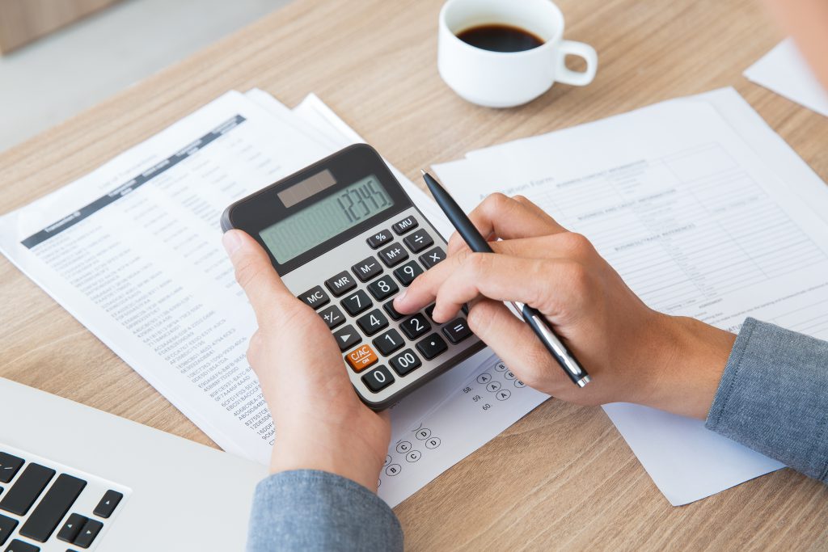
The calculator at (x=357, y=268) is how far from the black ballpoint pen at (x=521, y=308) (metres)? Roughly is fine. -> 0.10 m
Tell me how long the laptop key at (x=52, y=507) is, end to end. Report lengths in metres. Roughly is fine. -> 0.04 m
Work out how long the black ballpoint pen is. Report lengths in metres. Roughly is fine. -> 0.14 m
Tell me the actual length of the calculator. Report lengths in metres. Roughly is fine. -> 0.14 m
